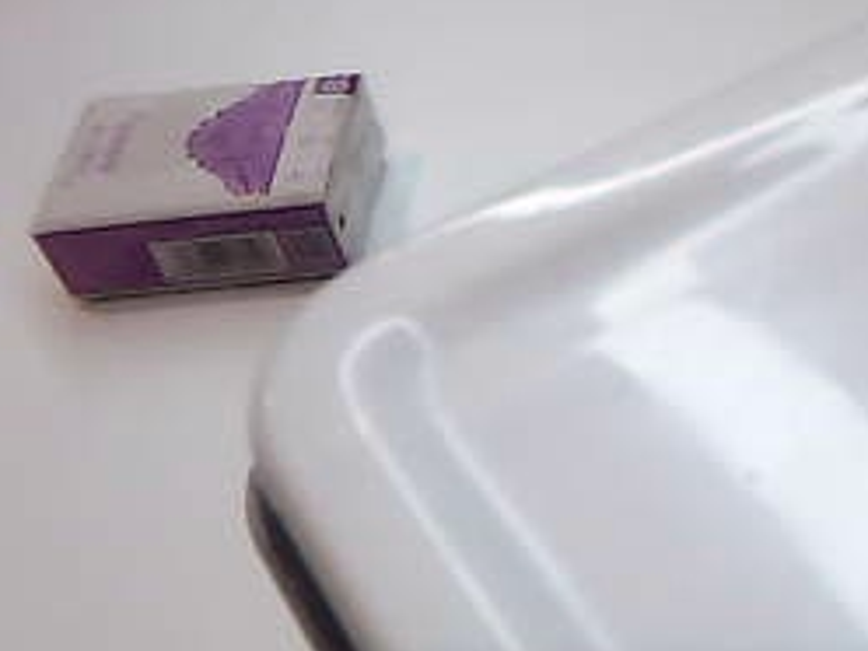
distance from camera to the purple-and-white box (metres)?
I'd say 0.387 m.
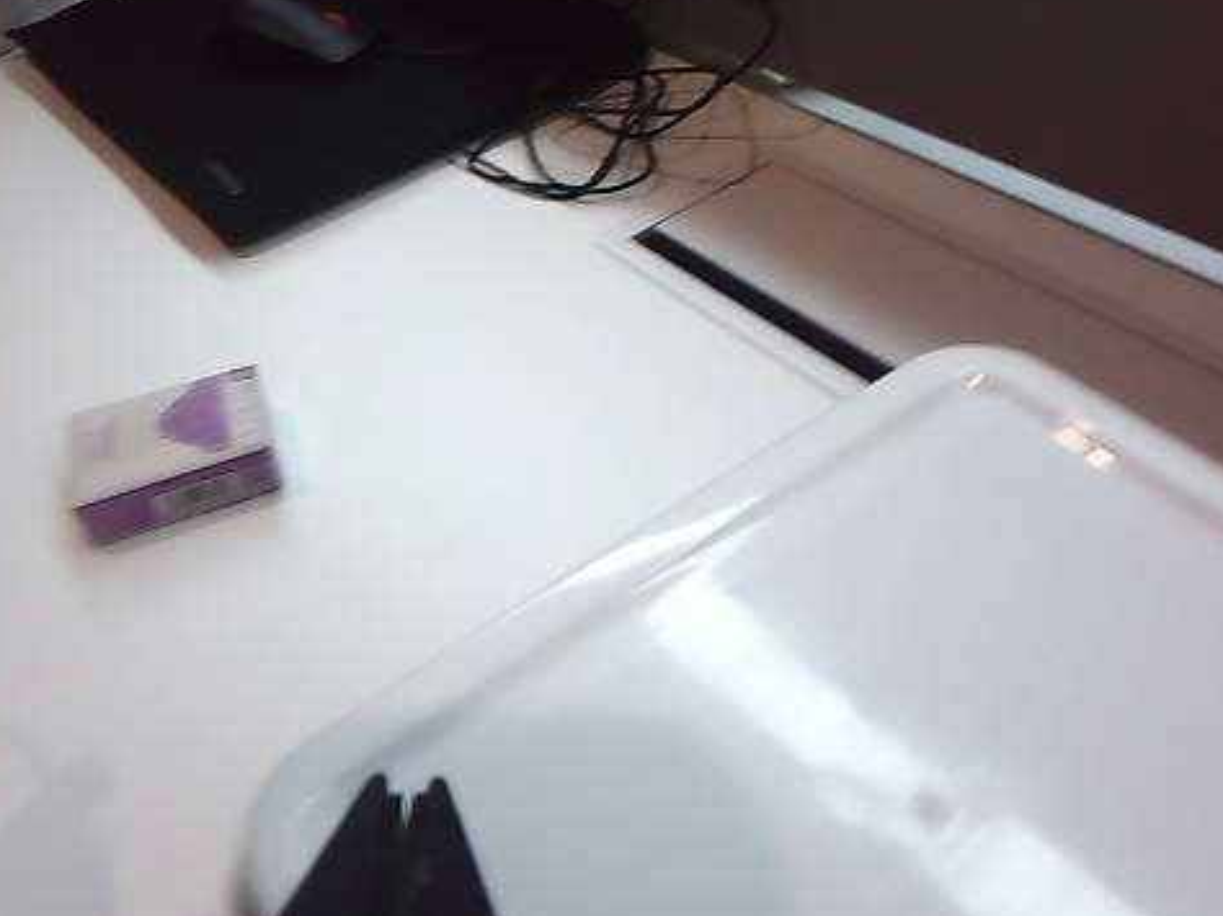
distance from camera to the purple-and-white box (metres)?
I'd say 0.448 m.
